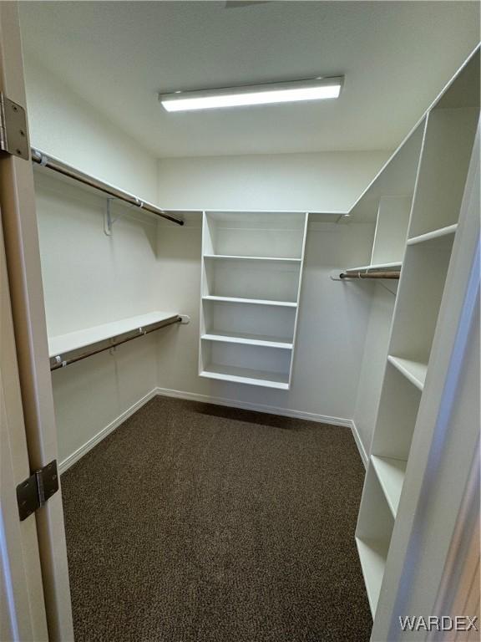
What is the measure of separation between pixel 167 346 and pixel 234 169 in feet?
6.70

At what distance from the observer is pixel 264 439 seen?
237 cm

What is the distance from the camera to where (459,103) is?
878mm

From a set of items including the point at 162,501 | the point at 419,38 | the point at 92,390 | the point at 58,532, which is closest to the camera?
the point at 58,532

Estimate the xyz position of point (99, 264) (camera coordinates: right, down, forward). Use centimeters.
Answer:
(-116, -47, 204)

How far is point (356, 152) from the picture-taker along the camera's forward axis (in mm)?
2178

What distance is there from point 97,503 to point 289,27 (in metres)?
2.85

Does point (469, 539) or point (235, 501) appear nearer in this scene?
point (469, 539)

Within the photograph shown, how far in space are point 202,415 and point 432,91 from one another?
10.1ft

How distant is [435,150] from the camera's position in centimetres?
96

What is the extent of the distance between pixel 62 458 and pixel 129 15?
2.65 m

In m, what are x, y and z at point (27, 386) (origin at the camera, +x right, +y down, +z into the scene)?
(-0.45, 0.14, 0.52)

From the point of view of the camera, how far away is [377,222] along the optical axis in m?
1.91

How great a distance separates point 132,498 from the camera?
167 centimetres

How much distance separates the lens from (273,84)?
144 centimetres

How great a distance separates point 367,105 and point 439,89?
1.24 ft

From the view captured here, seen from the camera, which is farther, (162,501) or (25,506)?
(162,501)

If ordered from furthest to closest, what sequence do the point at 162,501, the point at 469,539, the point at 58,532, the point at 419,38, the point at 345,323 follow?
1. the point at 345,323
2. the point at 162,501
3. the point at 419,38
4. the point at 58,532
5. the point at 469,539

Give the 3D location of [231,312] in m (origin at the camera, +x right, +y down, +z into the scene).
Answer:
(-0.10, -0.10, 2.71)

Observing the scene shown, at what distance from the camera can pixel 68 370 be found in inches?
73.2

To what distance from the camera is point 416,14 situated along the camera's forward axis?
40.8 inches

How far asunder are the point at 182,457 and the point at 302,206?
98.6 inches

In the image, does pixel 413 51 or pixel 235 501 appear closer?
pixel 413 51
